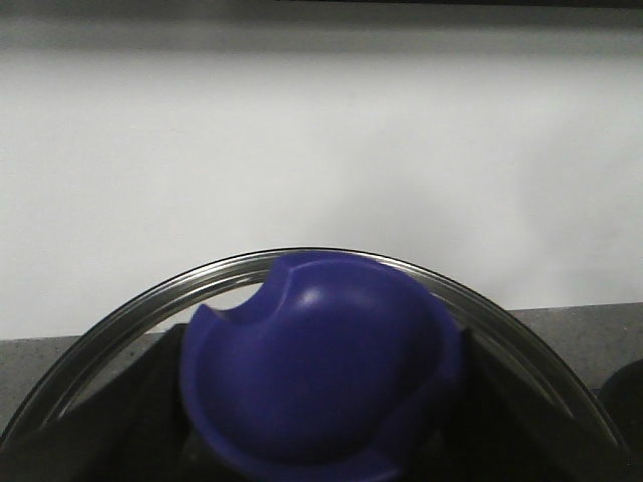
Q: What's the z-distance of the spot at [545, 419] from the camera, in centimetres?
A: 7.8
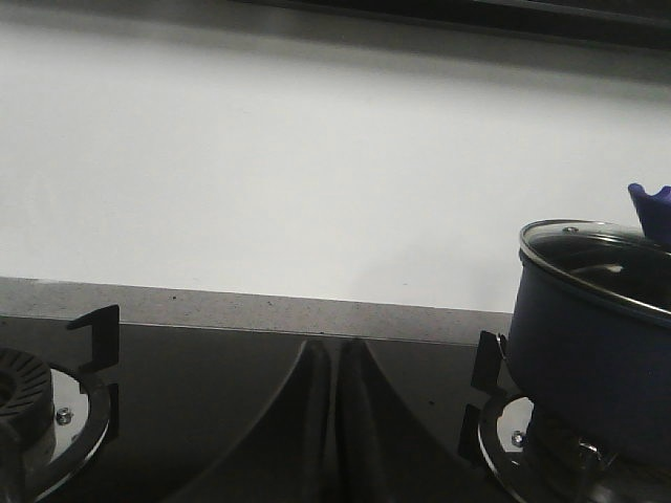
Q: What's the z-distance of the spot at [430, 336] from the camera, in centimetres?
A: 53.4
